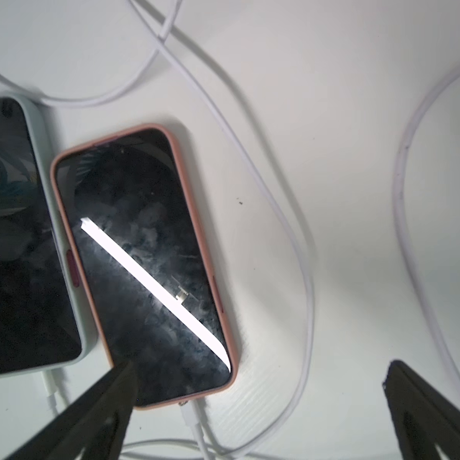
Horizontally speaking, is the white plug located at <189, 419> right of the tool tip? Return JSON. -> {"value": false}
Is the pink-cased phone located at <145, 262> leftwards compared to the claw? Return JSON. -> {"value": true}
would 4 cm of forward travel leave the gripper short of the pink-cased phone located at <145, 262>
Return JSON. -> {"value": true}
